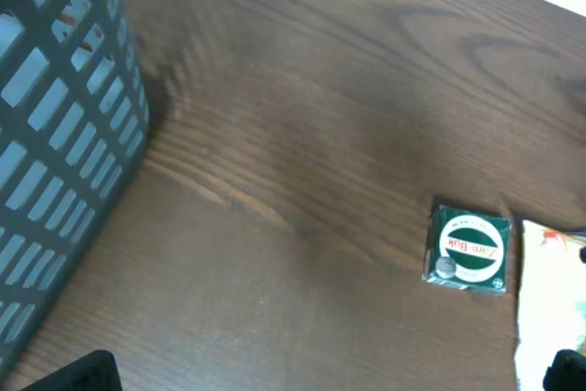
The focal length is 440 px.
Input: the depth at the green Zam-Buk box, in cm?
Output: 36.6 centimeters
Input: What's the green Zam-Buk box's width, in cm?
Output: 6.5 centimeters
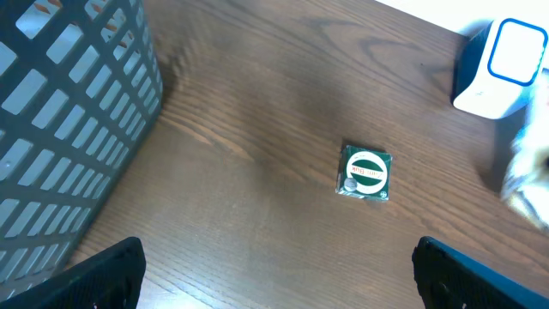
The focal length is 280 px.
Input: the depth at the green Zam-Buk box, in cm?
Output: 36.6 centimeters
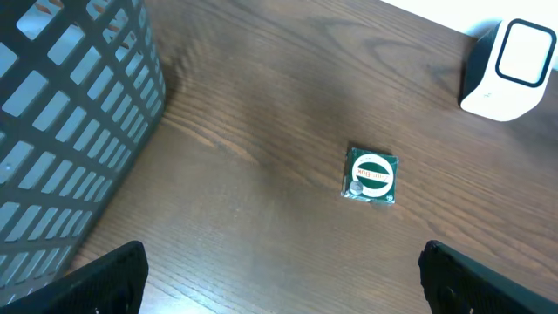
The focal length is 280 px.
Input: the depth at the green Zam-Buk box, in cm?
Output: 36.6 centimeters
